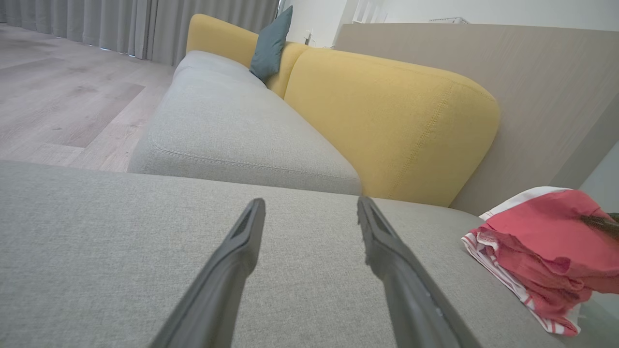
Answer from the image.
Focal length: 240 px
Q: Determine whether the point at (177, 289) is positioned at a distance of less than 38 cm from the camera. Answer yes or no.
A: yes
Q: Depth estimate for the yellow backrest at pixel (387, 120), please. In centimeters, please. Round it.
A: around 69 cm
Q: Identify whichever of the point at (474, 148) and the point at (274, 166) lies farther from the camera.
A: the point at (474, 148)
